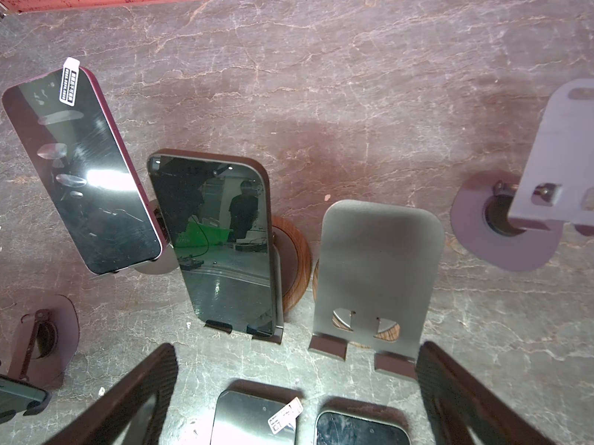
1. Which of point (168, 106) and point (179, 236) is at the front, depth-wise?
point (179, 236)
2. Tell me the distance from the camera to the phone stand located at (53, 339). Report lengths in inches.
10.4 in
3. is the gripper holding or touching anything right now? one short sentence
No, the gripper is open and isn't holding anything.
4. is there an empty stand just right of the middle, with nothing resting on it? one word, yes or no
Yes
5. Estimate depth: point (404, 188). Report lengths in inches.
9.7 in
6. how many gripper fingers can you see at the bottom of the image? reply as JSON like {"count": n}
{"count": 2}
